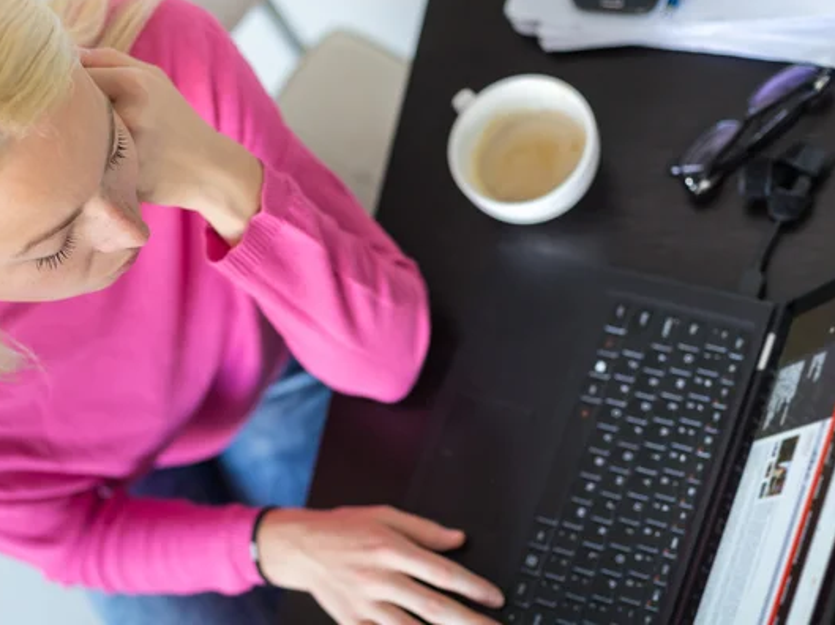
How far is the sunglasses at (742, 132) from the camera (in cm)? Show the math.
Endpoints: (684, 188), (827, 68)
Real size ≈ 14.3 cm
Size in the image = √((827 - 684)² + (188 - 68)²) = 187 px
Focal length ≈ 880 px
Distance = focal length · real size / size in the image = 880 · 14.3 / 187 = 67.3 cm
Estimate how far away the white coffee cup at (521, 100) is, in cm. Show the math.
Endpoints: (447, 149), (600, 149)
Real size ≈ 12.1 cm
Size in the image = 600 - 447 = 153 px
Distance = focal length · real size / size in the image = 880 · 12.1 / 153 = 69.6 cm
